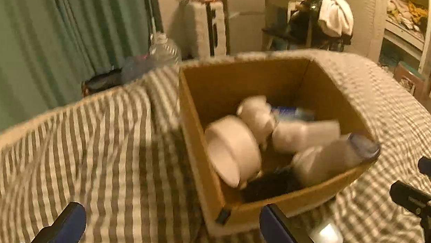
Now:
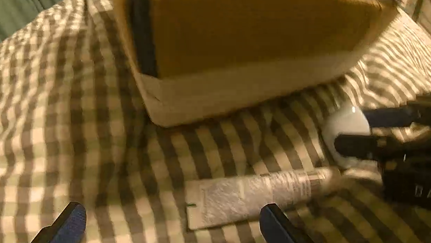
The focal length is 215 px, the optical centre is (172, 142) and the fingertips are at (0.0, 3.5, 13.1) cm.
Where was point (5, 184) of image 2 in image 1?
out of view
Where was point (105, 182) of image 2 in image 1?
out of view
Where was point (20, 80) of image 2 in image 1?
[109, 176]
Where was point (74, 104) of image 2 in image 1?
[160, 213]
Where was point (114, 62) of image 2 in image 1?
[183, 183]
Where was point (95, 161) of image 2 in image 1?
out of view
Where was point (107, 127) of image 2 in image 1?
[179, 230]
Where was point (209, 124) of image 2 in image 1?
[238, 233]
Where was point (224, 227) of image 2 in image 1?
out of view
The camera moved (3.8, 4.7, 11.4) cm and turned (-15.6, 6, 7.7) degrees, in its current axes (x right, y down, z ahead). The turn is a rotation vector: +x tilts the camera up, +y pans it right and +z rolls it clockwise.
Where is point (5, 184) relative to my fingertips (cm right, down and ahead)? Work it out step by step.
Same point in image 1: out of view, so can't triangulate
Estimated depth ≈ 11.3 cm
Right of the camera ≈ -11.5 cm
Down from the camera ≈ 2.9 cm
Offset = (right, down, depth) - fingertips = (-11.5, 2.9, 11.3) - (0.0, 3.5, 13.1) = (-11.5, -0.6, -1.8) cm
Would the fingertips close on that exact spot? no
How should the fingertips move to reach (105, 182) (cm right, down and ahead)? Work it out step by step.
Same point in image 1: out of view, so can't triangulate
Estimated depth ≈ 13.5 cm
Right of the camera ≈ -4.4 cm
Down from the camera ≈ 2.6 cm
Offset = (right, down, depth) - fingertips = (-4.4, 2.6, 13.5) - (0.0, 3.5, 13.1) = (-4.4, -0.9, 0.4) cm
Would the fingertips close on that exact spot? maybe
